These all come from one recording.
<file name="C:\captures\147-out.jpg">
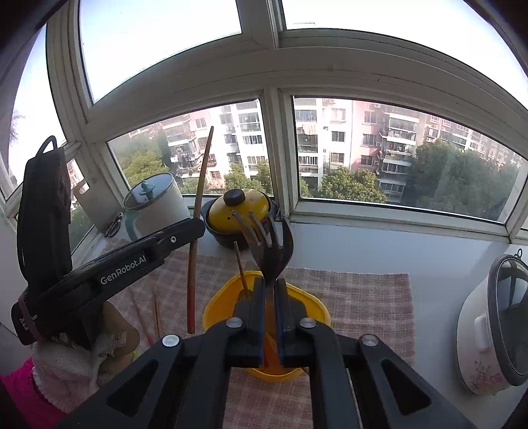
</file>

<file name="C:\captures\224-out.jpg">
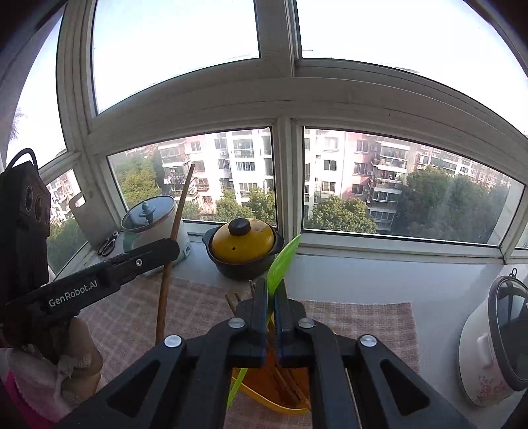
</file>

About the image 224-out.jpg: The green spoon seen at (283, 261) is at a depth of 5 inches.
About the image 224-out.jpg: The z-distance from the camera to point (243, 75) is 12 inches.
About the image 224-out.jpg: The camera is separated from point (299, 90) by 12 inches.
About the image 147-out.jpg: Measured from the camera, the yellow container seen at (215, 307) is 10 inches away.
